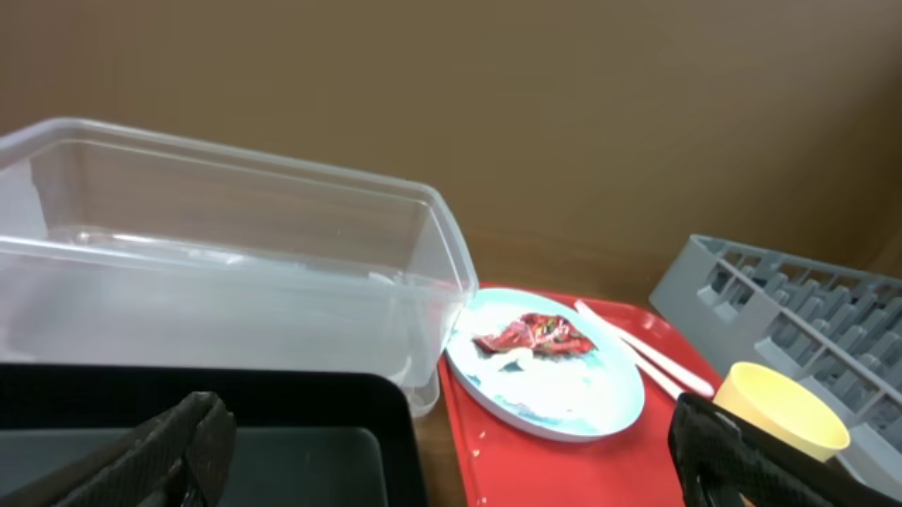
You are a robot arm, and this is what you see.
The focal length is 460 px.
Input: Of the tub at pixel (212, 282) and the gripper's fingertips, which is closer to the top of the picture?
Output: the tub at pixel (212, 282)
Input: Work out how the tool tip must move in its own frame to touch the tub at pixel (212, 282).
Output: left 0.130 m, down 0.050 m, forward 0.146 m
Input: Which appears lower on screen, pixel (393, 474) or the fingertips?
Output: pixel (393, 474)
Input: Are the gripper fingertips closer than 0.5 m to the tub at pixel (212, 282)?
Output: yes
